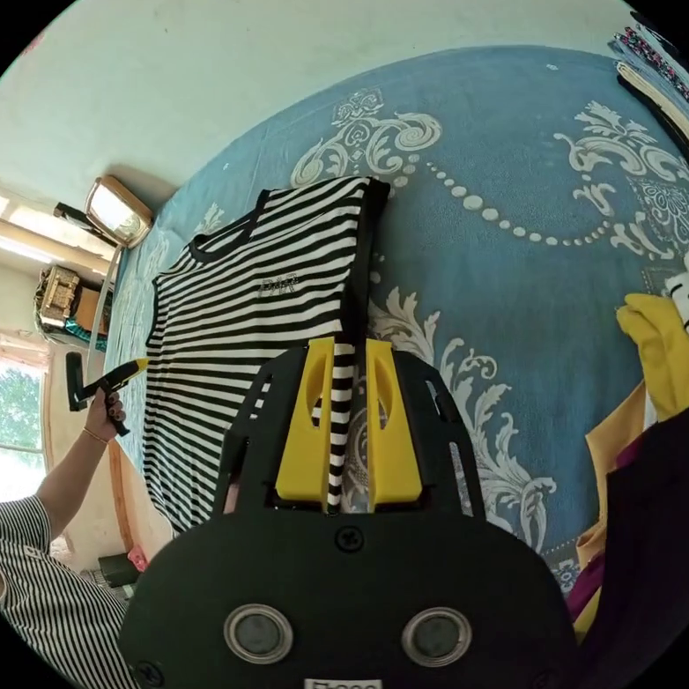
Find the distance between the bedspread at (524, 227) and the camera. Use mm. about 185 mm
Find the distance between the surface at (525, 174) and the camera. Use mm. about 189 mm
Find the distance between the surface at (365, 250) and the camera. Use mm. about 246 mm
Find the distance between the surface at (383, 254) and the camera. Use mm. about 255 mm
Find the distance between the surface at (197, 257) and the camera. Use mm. about 476 mm
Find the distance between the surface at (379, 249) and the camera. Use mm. about 259 mm
